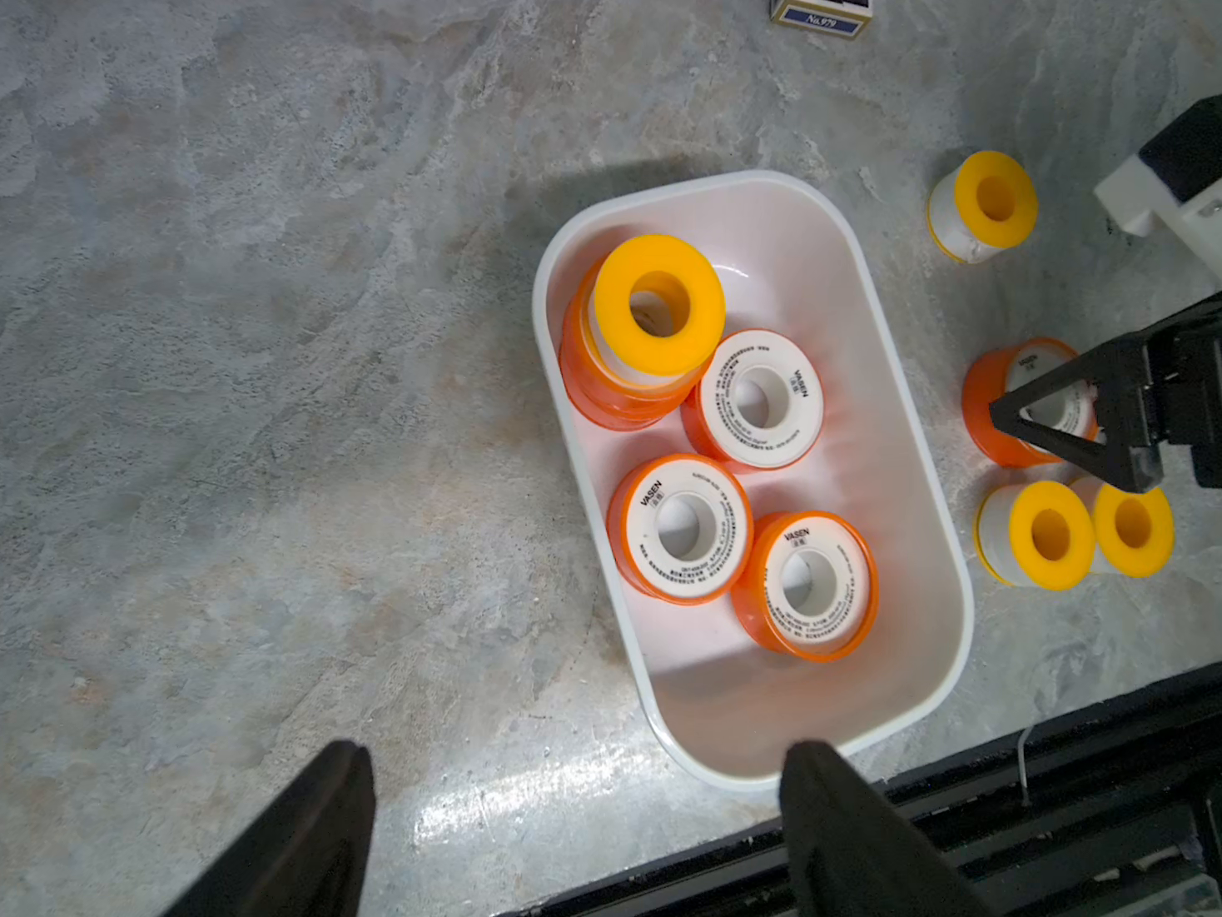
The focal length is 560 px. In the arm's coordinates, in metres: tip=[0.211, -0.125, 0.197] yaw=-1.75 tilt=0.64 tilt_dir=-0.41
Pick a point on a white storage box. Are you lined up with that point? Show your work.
White storage box: pixel (734, 701)
Going straight down, the gripper lands at: (515, 612)
Error right in the image ≈ 0.109 m
Error up in the image ≈ -0.042 m
Image right, in the arm's axes = (cos(yaw), sin(yaw)) = (cos(-1.75), sin(-1.75)) = (-0.178, -0.984)
Image up, in the arm's axes = (-sin(yaw), cos(yaw)) = (0.984, -0.178)
Move = error right × image right + error up × image up = 0.109 × (-0.178, -0.984) + (-0.042) × (0.984, -0.178) = (-0.061, -0.100) m
Goal = tip + move = (0.211, -0.125) + (-0.061, -0.100) = (0.150, -0.225) m
Length of the move = √((-0.061)² + (-0.100)²) = 0.117 m
Lined up (within 0.02 m)? 0.117 ≥ 0.02, so no
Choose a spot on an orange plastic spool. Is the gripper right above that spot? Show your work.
Orange plastic spool: pixel (807, 597)
Going straight down, the gripper lands at: (515, 612)
Error right in the image ≈ 0.160 m
Error up in the image ≈ 0.003 m
Image right, in the arm's axes = (cos(yaw), sin(yaw)) = (cos(-1.75), sin(-1.75)) = (-0.178, -0.984)
Image up, in the arm's axes = (-sin(yaw), cos(yaw)) = (0.984, -0.178)
Move = error right × image right + error up × image up = 0.160 × (-0.178, -0.984) + 0.003 × (0.984, -0.178) = (-0.026, -0.158) m
Goal = tip + move = (0.211, -0.125) + (-0.026, -0.158) = (0.185, -0.283) m
Length of the move = √((-0.026)² + (-0.158)²) = 0.160 m
Lined up (within 0.02 m)? 0.160 ≥ 0.02, so no
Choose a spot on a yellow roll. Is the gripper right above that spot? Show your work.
Yellow roll: pixel (1034, 525)
Going straight down, the gripper lands at: (515, 612)
Error right in the image ≈ 0.302 m
Error up in the image ≈ 0.039 m
Image right, in the arm's axes = (cos(yaw), sin(yaw)) = (cos(-1.75), sin(-1.75)) = (-0.178, -0.984)
Image up, in the arm's axes = (-sin(yaw), cos(yaw)) = (0.984, -0.178)
Move = error right × image right + error up × image up = 0.302 × (-0.178, -0.984) + 0.039 × (0.984, -0.178) = (-0.015, -0.304) m
Goal = tip + move = (0.211, -0.125) + (-0.015, -0.304) = (0.196, -0.429) m
Length of the move = √((-0.015)² + (-0.304)²) = 0.304 m
Lined up (within 0.02 m)? 0.304 ≥ 0.02, so no
